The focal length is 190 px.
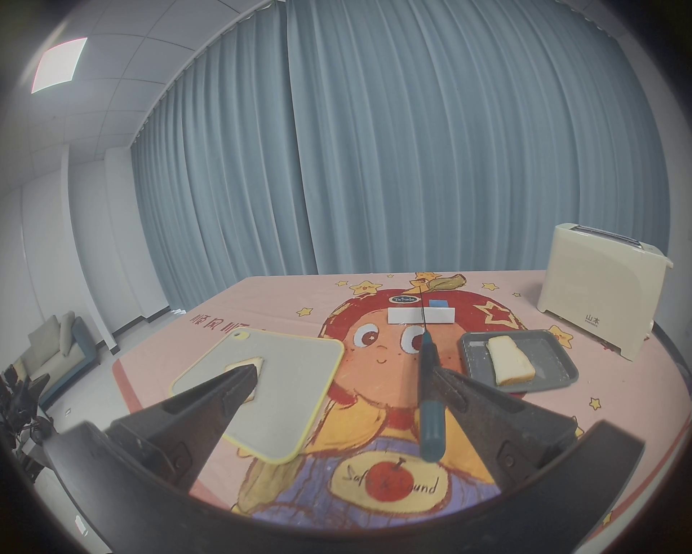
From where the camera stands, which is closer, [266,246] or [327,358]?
[327,358]

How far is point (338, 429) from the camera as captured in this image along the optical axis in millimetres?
163

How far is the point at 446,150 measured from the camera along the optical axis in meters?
0.735

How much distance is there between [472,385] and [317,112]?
126.0cm

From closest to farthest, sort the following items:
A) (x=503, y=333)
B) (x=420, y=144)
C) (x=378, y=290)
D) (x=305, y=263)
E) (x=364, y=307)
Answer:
(x=503, y=333) < (x=364, y=307) < (x=378, y=290) < (x=420, y=144) < (x=305, y=263)

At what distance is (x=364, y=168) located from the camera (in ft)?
2.930

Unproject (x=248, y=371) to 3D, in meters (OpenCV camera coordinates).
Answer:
(-0.050, 0.049, 0.084)

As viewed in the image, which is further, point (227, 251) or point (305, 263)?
point (227, 251)

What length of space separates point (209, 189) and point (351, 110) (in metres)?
1.268

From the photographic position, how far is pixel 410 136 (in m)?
0.759

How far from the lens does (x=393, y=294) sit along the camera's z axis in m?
0.422

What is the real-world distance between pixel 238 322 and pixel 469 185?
1096 millimetres

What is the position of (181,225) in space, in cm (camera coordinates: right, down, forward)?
(-171.9, -54.1, 153.2)

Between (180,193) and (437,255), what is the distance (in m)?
2.293

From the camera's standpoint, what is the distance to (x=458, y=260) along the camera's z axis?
0.920 meters

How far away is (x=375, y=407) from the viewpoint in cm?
18.2

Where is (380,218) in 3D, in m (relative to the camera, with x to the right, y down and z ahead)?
(0.184, -0.314, 0.973)

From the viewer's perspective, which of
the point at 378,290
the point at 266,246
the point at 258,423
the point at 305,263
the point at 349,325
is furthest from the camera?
the point at 266,246

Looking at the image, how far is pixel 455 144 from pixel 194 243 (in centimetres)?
222.8

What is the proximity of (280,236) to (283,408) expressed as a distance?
1.150m

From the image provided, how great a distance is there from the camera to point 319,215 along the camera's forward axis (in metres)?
1.049

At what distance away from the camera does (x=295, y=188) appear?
3.371 ft

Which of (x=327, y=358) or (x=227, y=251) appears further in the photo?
(x=227, y=251)
